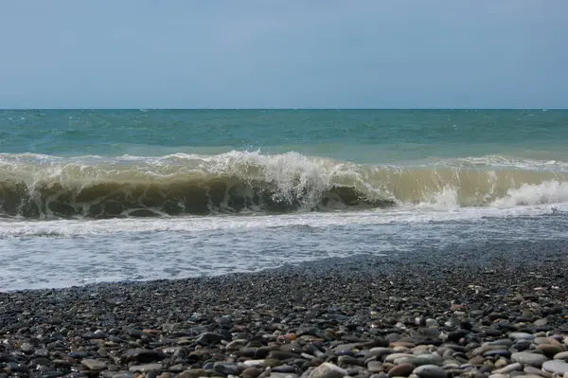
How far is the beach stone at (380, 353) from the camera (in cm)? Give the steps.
Edge pixels: (366, 352), (392, 352)
True size ≈ 14.1 cm
Size in pixels = 392 − 366 = 26 px
Focal length ≈ 700 px
Depth = focal length × true size / size in pixels = 700 × 14.1 / 26 = 379.6 cm
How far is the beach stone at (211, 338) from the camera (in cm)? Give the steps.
Edge pixels: (195, 341), (223, 336)
True size ≈ 17.0 cm
Size in pixels = √((223 − 195)² + (341 − 336)²) = 28 px
Depth = focal length × true size / size in pixels = 700 × 17.0 / 28 = 425.0 cm
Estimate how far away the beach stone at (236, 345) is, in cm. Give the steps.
Edge pixels: (225, 347), (247, 342)
True size ≈ 13.4 cm
Size in pixels = √((247 − 225)² + (347 − 342)²) = 23 px
Depth = focal length × true size / size in pixels = 700 × 13.4 / 23 = 407.8 cm
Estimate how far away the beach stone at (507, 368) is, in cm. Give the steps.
Edge pixels: (493, 372), (521, 364)
True size ≈ 15.0 cm
Size in pixels = √((521 − 493)² + (372 − 364)²) = 29 px
Depth = focal length × true size / size in pixels = 700 × 15.0 / 29 = 362.1 cm
